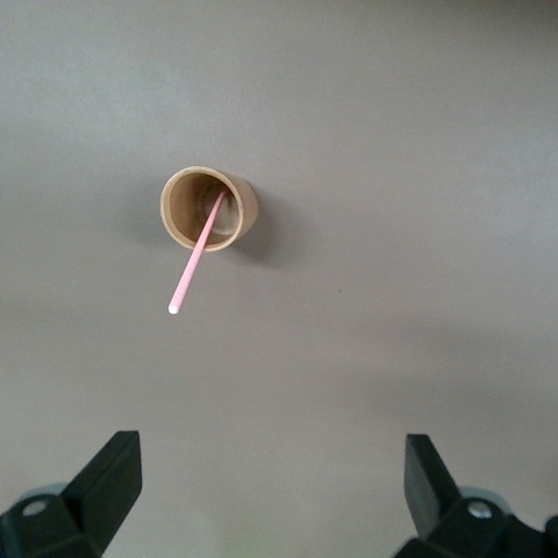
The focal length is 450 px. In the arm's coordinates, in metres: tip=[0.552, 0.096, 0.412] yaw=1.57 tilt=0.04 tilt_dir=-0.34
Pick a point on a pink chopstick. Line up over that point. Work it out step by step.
Pink chopstick: at (177, 301)
Where the gripper would land: (300, 277)
Offset right in the image ≈ -0.103 m
Offset up in the image ≈ 0.008 m (measured parallel to the ground, though from here the point appears below the landing spot)
Image right, in the arm's axes = (cos(yaw), sin(yaw)) = (cos(1.57), sin(1.57)) = (0.001, 1.000)
Image up, in the arm's axes = (-sin(yaw), cos(yaw)) = (-1.000, 0.001)
Move = offset right × image right + offset up × image up = -0.103 × (0.001, 1.000) + 0.008 × (-1.000, 0.001) = (-0.008, -0.103) m
Goal = tip + move = (0.552, 0.096) + (-0.008, -0.103) = (0.544, -0.007) m
Distance to move = √((-0.008)² + (-0.103)²) = 0.103 m
Already lined up (within 0.02 m)? 0.103 ≥ 0.02, so no
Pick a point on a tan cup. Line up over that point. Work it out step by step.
Tan cup: at (190, 194)
Where the gripper would land: (300, 277)
Offset right in the image ≈ -0.120 m
Offset up in the image ≈ 0.104 m
Image right, in the arm's axes = (cos(yaw), sin(yaw)) = (cos(1.57), sin(1.57)) = (0.001, 1.000)
Image up, in the arm's axes = (-sin(yaw), cos(yaw)) = (-1.000, 0.001)
Move = offset right × image right + offset up × image up = -0.120 × (0.001, 1.000) + 0.104 × (-1.000, 0.001) = (-0.104, -0.120) m
Goal = tip + move = (0.552, 0.096) + (-0.104, -0.120) = (0.448, -0.024) m
Distance to move = √((-0.104)² + (-0.120)²) = 0.159 m
Already lined up (within 0.02 m)? 0.159 ≥ 0.02, so no
